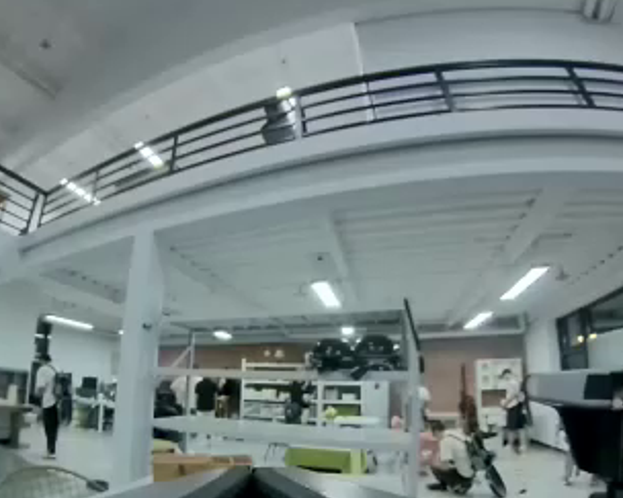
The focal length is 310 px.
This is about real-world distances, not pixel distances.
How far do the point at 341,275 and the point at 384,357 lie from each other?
2124 mm

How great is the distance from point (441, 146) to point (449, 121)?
178 millimetres

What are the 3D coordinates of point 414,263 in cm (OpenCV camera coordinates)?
(131.1, 15.8, 398.7)

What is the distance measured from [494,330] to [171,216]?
627.5 cm

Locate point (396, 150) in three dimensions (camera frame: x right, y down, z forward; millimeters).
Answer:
(607, -701, 2257)

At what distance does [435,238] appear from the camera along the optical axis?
3.420 meters

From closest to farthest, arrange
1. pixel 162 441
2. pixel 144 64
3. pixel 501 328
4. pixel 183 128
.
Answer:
pixel 162 441
pixel 183 128
pixel 144 64
pixel 501 328

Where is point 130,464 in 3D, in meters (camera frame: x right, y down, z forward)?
(-1.307, 1.577, 1.673)

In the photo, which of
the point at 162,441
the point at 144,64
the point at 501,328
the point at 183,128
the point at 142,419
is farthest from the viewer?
the point at 501,328

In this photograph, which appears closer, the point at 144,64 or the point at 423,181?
the point at 423,181

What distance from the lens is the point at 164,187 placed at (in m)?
2.565

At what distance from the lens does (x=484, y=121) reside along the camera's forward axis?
207.8cm

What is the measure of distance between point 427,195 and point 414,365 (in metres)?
1.218

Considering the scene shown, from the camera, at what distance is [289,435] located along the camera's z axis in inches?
72.96

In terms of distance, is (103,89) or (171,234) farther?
(103,89)

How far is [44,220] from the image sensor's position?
3664mm

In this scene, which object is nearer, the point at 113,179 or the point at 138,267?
the point at 138,267

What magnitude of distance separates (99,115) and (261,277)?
3653mm

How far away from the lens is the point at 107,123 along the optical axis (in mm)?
5160

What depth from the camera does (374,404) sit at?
19.362 ft

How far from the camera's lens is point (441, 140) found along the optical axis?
7.173 feet

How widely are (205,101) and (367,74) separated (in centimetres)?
359.2

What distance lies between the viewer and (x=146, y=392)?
79.54 inches
